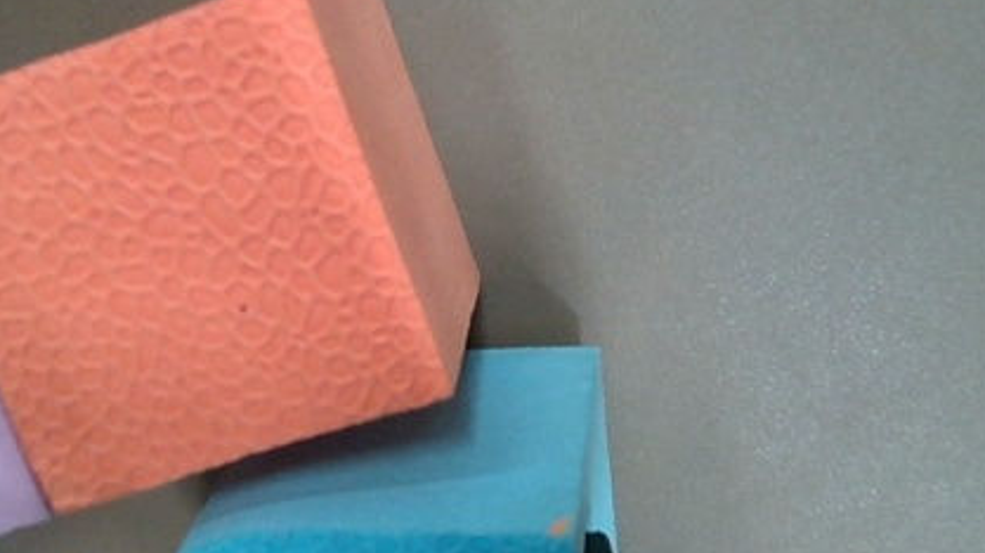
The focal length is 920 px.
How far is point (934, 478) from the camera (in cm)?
18.6
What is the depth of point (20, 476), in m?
0.126
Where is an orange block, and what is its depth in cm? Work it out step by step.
Location: (190, 218)
Opposite edges: (121, 37), (264, 448)
Span in the image = sqrt((264 - 121)^2 + (448 - 37)^2) = 435 px
True span: about 5.7 cm
Distance from the camera = focal length * true span / span in the image = 920 * 5.7 / 435 = 12.1 cm
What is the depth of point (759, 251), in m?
0.178
